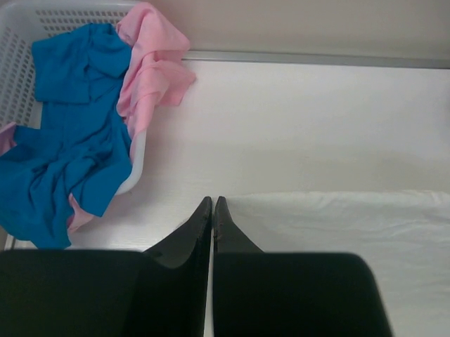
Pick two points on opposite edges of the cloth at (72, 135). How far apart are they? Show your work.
Actual size ~ 19.2 cm
Opposite edges: (14, 135), (128, 135)
Size in pixels = 128 - 14 = 114 px
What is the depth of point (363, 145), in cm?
52.5
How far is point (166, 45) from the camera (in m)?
0.46
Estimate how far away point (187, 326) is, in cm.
6.6
